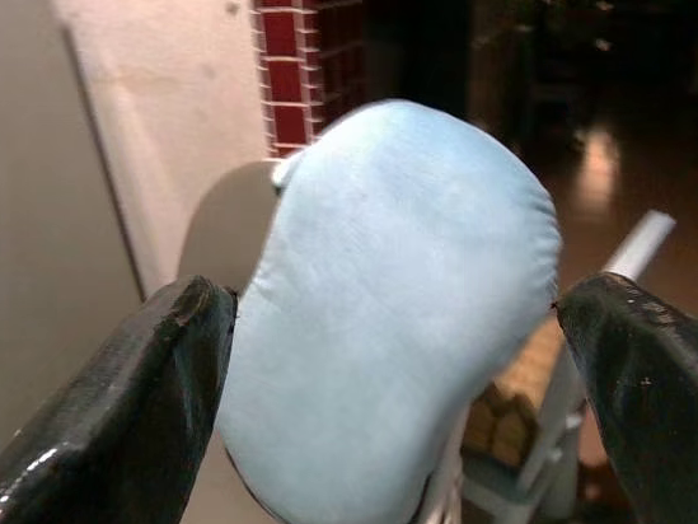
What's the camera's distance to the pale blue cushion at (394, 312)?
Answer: 48.6 centimeters.
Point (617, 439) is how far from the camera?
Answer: 8.2 centimeters, roughly.
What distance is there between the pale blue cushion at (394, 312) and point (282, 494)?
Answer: Somewhere around 23.8 centimeters.
